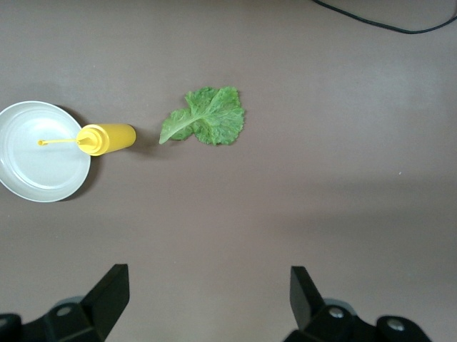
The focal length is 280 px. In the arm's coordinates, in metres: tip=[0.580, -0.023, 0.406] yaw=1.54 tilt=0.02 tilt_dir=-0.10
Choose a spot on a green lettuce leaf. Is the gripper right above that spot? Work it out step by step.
Green lettuce leaf: pixel (213, 117)
Going straight down, the gripper lands at: (223, 174)
Offset right in the image ≈ -0.017 m
Offset up in the image ≈ 0.114 m
Image right, in the arm's axes = (cos(yaw), sin(yaw)) = (cos(1.54), sin(1.54)) = (0.031, 1.000)
Image up, in the arm's axes = (-sin(yaw), cos(yaw)) = (-1.000, 0.031)
Move = offset right × image right + offset up × image up = -0.017 × (0.031, 1.000) + 0.114 × (-1.000, 0.031) = (-0.115, -0.013) m
New position = tip + move = (0.580, -0.023) + (-0.115, -0.013) = (0.465, -0.036) m
Distance to move = √((-0.115)² + (-0.013)²) = 0.116 m
Lined up (within 0.02 m)? 0.116 ≥ 0.02, so no
